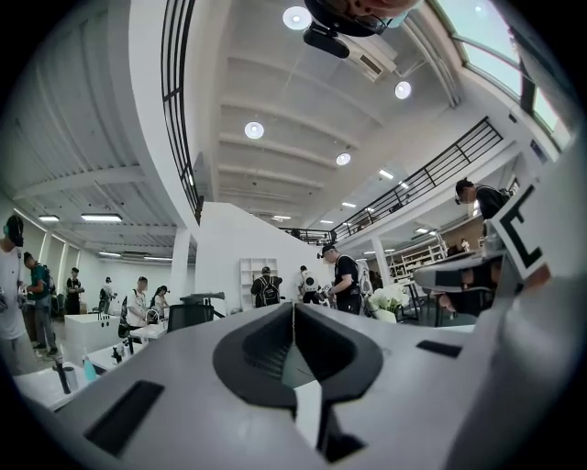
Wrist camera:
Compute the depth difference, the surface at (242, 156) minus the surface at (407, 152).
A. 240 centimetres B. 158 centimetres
B
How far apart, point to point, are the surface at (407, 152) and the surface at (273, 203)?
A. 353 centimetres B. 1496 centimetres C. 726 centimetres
C
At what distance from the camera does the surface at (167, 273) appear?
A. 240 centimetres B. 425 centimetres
B
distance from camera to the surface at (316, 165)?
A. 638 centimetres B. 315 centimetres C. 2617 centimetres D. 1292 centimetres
A
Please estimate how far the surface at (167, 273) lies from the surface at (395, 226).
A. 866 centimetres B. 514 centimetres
A
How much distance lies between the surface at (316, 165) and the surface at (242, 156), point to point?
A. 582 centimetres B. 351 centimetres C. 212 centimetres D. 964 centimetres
B
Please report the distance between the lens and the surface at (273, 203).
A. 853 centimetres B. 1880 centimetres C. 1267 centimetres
A
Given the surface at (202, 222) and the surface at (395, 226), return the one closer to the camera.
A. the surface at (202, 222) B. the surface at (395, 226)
A
